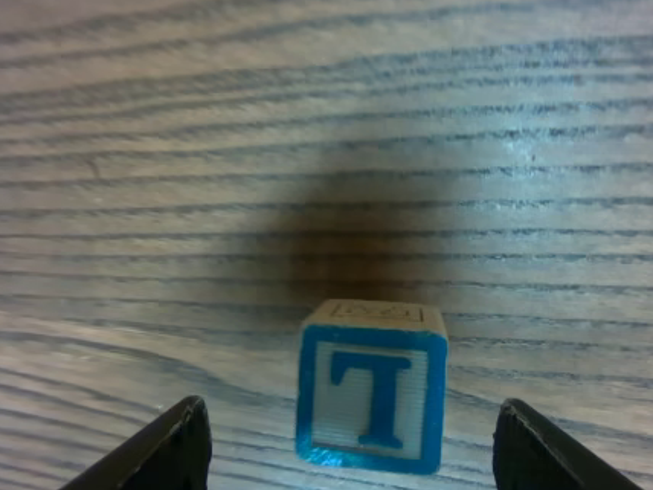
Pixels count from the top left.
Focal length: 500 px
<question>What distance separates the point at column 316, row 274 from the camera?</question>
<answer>roughly 130 mm</answer>
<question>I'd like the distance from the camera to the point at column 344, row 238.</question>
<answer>roughly 128 mm</answer>
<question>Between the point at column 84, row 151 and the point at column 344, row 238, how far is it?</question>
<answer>roughly 76 mm</answer>
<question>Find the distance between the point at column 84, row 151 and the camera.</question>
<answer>roughly 139 mm</answer>
